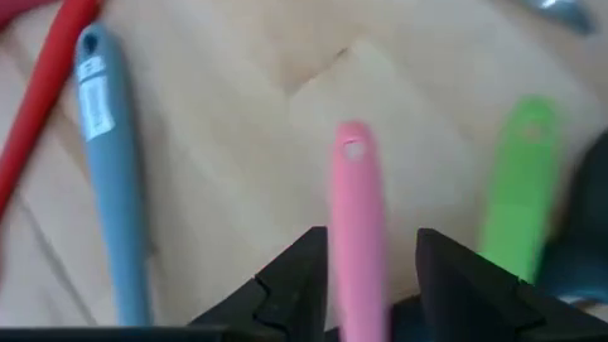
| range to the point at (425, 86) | 0.165 meters |
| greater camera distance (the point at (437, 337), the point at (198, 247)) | the point at (198, 247) |
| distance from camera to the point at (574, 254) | 0.117 meters |
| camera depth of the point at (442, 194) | 0.157 meters |
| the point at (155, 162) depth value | 0.192 meters |
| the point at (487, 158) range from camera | 0.154 meters |
